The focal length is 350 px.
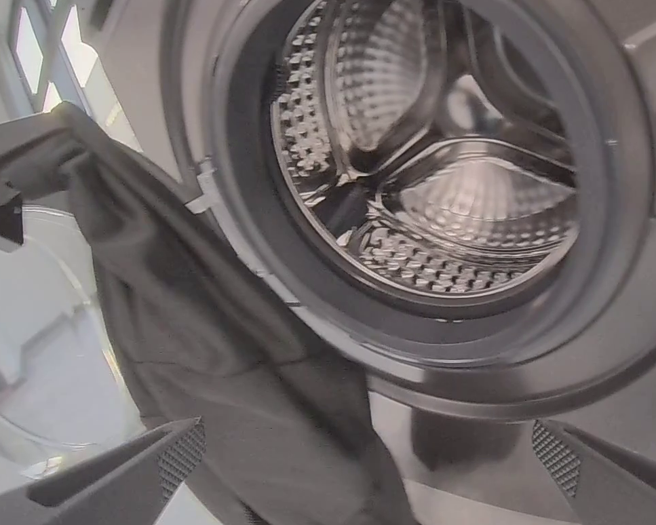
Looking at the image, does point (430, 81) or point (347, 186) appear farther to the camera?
point (347, 186)

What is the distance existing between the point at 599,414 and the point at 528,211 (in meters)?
0.32

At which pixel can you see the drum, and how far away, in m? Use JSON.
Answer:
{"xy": [425, 146], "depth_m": 0.497}

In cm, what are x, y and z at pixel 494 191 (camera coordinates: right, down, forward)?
(24.1, -10.3, 47.1)

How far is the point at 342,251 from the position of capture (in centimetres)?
40.5

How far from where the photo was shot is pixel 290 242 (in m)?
0.38

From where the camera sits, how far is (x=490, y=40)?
35.2cm

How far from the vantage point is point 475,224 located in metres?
0.51

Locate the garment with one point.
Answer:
(251,378)

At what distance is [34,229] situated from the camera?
29.5 cm

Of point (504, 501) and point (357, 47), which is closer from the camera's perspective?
point (504, 501)

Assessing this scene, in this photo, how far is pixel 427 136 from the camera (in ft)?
1.58

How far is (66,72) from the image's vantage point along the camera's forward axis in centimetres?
207.4

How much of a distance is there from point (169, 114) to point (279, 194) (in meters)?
0.15

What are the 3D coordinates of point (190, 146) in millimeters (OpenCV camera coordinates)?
(-145, -120, 347)

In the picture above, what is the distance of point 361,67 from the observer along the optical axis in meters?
0.51

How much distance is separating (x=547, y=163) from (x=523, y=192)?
0.190ft

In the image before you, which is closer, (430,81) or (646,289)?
(646,289)

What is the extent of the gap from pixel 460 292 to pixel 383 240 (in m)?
0.25
